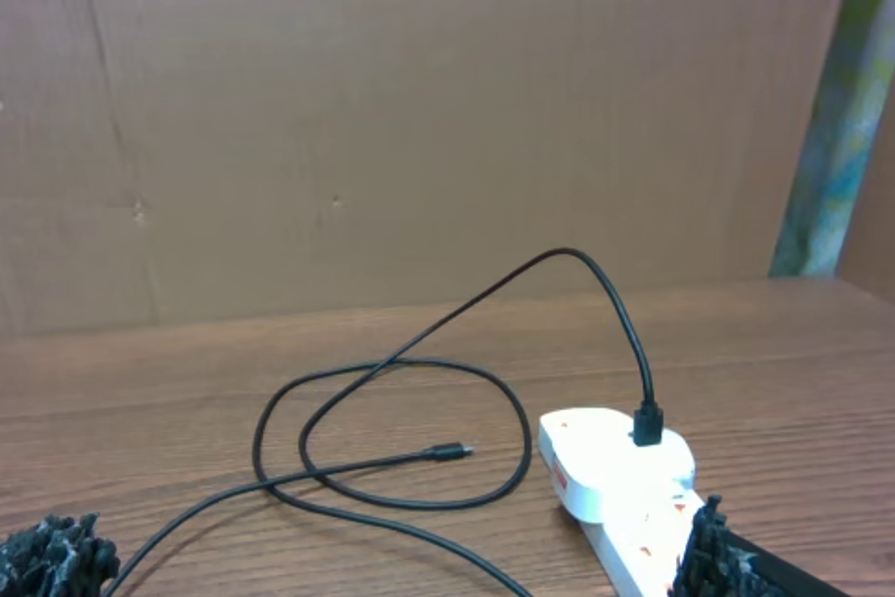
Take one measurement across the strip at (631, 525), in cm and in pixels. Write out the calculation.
True size ≈ 6.0 cm
Opposite edges: (593, 548), (693, 489)
Apparent size = √((693 - 593)² + (548 - 489)²) = 116 px
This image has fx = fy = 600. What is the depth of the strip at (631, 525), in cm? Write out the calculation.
Distance from the camera = focal length · true size / apparent size = 600 · 6.0 / 116 = 31.0 cm
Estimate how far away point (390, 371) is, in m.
0.509
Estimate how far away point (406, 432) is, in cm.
42.8
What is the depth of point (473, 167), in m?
0.584
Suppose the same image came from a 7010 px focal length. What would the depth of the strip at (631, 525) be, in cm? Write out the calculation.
Distance from the camera = focal length · true size / apparent size = 7010 · 6.0 / 116 = 362.6 cm
